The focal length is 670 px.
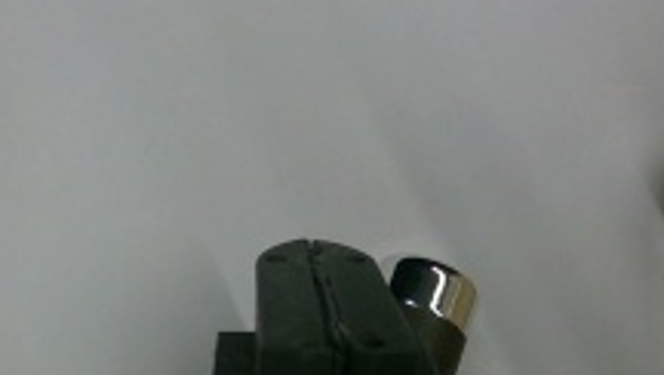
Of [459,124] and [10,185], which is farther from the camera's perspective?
[459,124]

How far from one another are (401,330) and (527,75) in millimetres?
105

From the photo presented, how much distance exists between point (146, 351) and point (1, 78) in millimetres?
65

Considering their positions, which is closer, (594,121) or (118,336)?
(118,336)

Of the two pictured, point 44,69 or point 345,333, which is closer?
point 345,333

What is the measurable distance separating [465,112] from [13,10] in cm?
10.2

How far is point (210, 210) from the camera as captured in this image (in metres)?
0.132

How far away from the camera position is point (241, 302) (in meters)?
0.125

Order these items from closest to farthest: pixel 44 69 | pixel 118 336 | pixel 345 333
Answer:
pixel 345 333
pixel 118 336
pixel 44 69

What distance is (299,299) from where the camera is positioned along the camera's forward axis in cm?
8.3

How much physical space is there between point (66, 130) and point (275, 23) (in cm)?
5.3

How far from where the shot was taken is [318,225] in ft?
0.447

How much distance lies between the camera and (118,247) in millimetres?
125

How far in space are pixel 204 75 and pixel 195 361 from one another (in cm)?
6.2

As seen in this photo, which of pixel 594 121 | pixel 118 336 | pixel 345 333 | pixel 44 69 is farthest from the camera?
pixel 594 121

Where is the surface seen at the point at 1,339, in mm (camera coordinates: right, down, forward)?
(-59, 27, 112)

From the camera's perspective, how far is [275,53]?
0.152 meters

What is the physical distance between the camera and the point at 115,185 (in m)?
0.130

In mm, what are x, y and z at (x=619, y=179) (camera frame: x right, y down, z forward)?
(63, -1, 157)

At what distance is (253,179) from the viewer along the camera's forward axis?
0.137 meters

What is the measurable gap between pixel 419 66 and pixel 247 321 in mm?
72

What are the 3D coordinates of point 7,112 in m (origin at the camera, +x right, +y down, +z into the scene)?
(-0.066, -0.016, 0.132)

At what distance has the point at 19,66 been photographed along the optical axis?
13.7 cm
